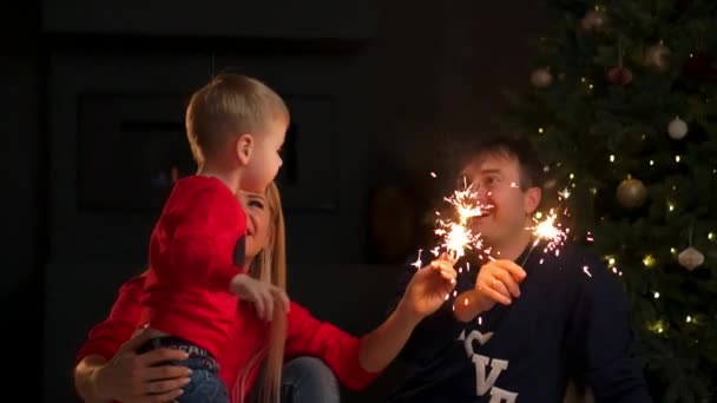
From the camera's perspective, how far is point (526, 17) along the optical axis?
13.0 ft

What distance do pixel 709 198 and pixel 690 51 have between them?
38 centimetres

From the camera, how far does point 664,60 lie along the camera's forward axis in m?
2.96

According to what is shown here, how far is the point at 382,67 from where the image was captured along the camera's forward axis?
3.92 meters

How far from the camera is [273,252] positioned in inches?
79.2

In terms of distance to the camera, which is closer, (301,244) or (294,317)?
(294,317)

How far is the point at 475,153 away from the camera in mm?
2521

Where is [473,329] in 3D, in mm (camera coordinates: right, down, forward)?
(235, 262, 2432)

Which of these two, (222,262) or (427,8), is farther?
(427,8)

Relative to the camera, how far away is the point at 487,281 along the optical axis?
6.77ft

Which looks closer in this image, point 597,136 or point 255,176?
point 255,176

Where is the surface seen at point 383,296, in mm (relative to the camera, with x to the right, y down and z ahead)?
(76, 284, 3561)

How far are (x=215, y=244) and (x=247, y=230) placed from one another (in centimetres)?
23

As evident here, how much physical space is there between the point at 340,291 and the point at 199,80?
0.79 meters

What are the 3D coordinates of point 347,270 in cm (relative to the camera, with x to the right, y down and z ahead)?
(-3, 20, 352)

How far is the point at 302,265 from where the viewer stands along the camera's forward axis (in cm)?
352

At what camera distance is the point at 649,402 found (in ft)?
7.73

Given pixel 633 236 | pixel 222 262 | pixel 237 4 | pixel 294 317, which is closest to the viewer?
pixel 222 262

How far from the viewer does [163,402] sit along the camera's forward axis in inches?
69.0

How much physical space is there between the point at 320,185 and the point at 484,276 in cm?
171

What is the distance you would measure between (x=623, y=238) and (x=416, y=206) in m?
0.94

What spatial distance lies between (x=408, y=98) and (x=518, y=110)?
0.74 m

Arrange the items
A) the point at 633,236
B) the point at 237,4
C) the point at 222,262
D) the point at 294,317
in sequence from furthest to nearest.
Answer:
the point at 237,4
the point at 633,236
the point at 294,317
the point at 222,262
